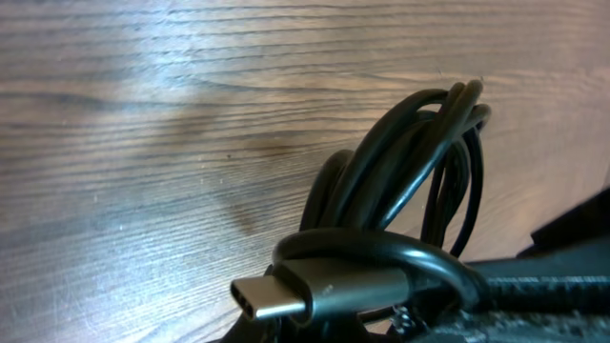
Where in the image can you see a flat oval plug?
[286,293]

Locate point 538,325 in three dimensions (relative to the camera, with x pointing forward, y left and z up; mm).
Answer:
(72, -55, -36)

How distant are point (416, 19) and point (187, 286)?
0.28m

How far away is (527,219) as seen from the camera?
0.51 m

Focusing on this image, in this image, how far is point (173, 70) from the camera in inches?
6.94

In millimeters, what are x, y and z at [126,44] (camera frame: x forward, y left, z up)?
(161, 94, 67)

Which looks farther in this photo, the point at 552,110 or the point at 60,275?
the point at 552,110

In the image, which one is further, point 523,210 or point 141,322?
point 523,210

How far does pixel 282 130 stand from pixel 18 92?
0.469 feet

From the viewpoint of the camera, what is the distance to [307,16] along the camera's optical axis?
21.0 centimetres

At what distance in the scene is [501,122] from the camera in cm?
38.4

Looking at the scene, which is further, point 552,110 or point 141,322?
point 552,110

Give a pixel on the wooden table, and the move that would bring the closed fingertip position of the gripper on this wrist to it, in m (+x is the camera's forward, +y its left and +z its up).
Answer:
[124,105], offset (0.073, 0.098, 0.070)

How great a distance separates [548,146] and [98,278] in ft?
1.94

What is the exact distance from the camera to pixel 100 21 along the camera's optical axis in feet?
0.50

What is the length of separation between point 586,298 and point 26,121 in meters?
0.22

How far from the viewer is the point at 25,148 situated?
15.1 cm

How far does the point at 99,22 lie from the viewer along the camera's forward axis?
15.3 centimetres

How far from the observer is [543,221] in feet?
1.83
